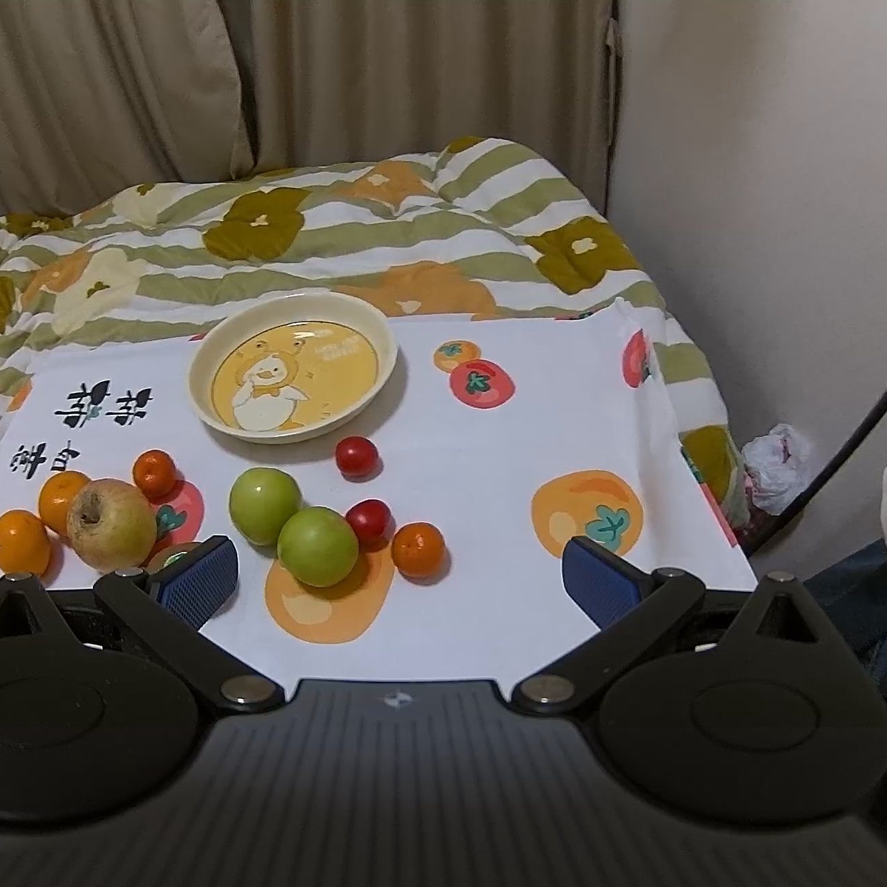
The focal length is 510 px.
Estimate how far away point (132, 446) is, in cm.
43.5
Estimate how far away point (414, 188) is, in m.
1.15
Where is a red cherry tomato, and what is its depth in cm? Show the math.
Location: (355, 454)
Edge pixels: (335, 456), (378, 456)
Size in the image = 378 − 335 = 43 px
Physical size ≈ 3.3 cm
Depth = focal length × physical size ÷ size in the image = 510 × 3.3 ÷ 43 = 39.1 cm
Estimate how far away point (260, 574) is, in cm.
34.5
